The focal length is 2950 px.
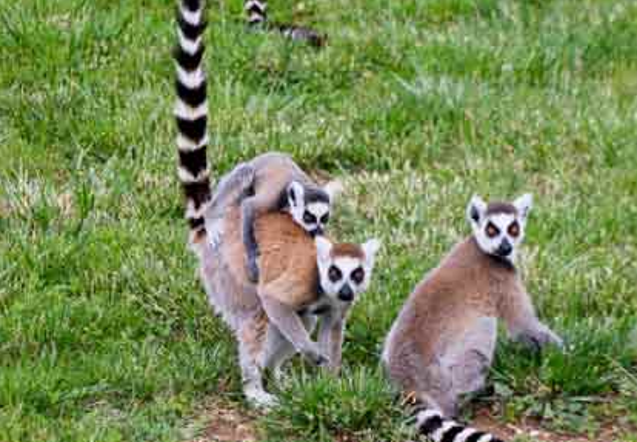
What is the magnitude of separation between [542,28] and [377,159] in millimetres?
3514

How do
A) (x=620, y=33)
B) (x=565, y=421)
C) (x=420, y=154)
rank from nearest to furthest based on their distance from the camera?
(x=565, y=421)
(x=420, y=154)
(x=620, y=33)

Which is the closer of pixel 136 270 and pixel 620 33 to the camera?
pixel 136 270

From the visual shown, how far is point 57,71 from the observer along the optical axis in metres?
17.0

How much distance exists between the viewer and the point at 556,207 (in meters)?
14.5

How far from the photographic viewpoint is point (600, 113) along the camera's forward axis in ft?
54.6

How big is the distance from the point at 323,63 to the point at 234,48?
22.5 inches

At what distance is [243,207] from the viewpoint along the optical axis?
12062 millimetres

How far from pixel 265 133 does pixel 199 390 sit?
15.2 ft

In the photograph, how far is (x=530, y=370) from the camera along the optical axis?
11.7 meters

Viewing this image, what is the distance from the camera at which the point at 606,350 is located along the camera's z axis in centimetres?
1174

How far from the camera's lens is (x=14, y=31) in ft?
57.1

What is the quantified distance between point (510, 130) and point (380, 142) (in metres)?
0.74

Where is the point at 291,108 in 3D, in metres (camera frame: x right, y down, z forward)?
(-0.15, -0.64, 16.83)

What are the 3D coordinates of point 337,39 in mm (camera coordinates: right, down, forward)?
(120, -1134, 18454)

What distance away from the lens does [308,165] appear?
15816 mm

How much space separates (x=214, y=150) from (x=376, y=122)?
142cm

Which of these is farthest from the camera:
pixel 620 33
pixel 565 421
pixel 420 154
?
pixel 620 33

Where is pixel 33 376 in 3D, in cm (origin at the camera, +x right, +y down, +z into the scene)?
(-106, 58, 1101)

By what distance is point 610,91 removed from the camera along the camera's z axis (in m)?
17.4

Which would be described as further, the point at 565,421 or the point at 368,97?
the point at 368,97

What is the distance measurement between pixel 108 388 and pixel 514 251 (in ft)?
6.16

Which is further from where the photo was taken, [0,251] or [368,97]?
[368,97]
